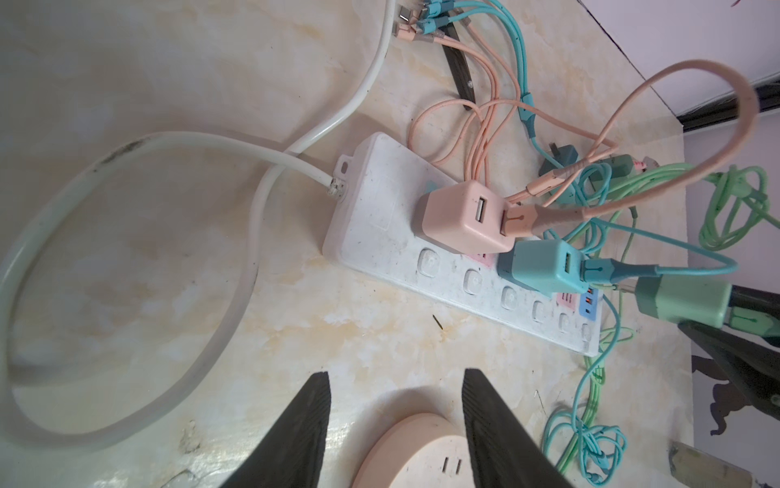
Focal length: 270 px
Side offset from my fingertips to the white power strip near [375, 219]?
Left by 1.0 centimetres.
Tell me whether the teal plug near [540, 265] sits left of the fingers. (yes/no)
No.
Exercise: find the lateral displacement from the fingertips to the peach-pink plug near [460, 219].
Right by 3.3 centimetres.
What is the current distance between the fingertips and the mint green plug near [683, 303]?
22.2 centimetres.
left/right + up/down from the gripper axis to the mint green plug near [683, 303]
Right by 20.1 centimetres and down by 3.8 centimetres.
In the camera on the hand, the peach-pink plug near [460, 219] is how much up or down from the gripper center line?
Up by 3.4 centimetres.
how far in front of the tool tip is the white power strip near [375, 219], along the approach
8.0 centimetres.
